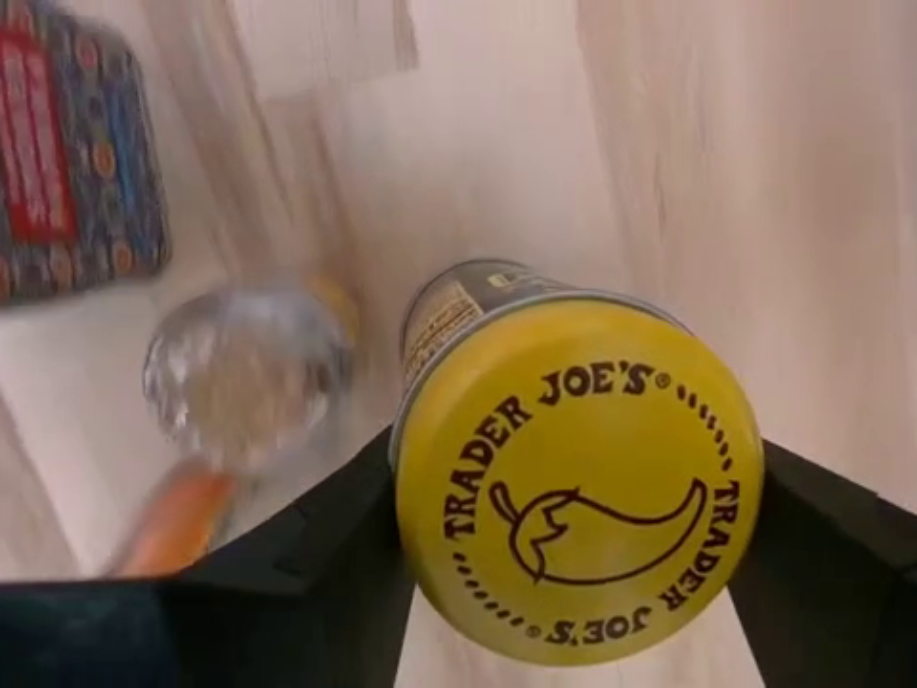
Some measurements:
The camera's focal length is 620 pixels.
the yellow cap at pixel (579, 457) z-depth = 75 millimeters.
